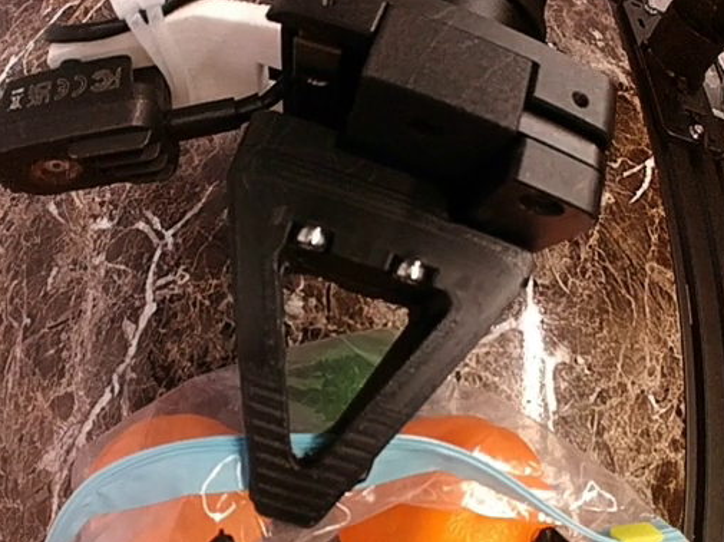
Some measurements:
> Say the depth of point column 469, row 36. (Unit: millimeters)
Approximately 74 mm.
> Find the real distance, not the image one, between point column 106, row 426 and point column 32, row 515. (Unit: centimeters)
Approximately 7.3 cm.
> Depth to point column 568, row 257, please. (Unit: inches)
Approximately 11.4 in.
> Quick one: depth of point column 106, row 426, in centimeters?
Approximately 23.2 cm.
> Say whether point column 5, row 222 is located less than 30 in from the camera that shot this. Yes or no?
Yes.
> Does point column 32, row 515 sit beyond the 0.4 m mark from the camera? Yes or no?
No.
